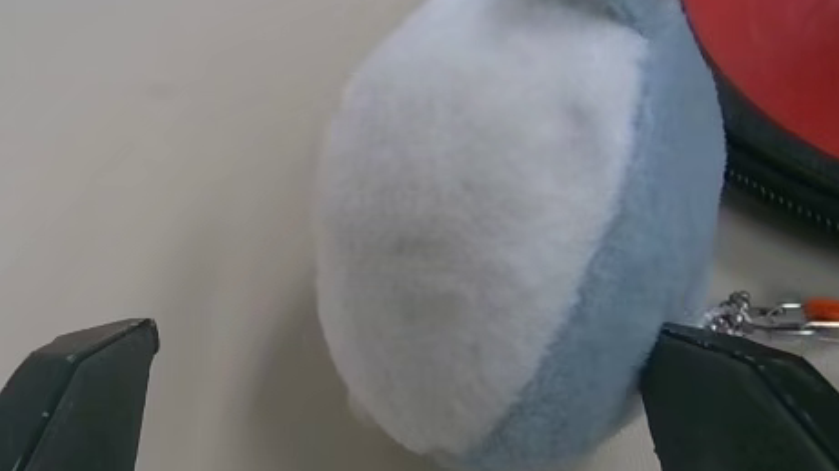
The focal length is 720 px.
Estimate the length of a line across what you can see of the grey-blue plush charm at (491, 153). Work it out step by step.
Actual size ≈ 5.5 cm
Endpoints: (324, 143), (724, 169)
Size in the image = √((724 − 324)² + (169 − 143)²) = 401 px
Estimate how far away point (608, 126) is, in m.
0.084
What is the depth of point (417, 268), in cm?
9.5
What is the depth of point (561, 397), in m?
0.093
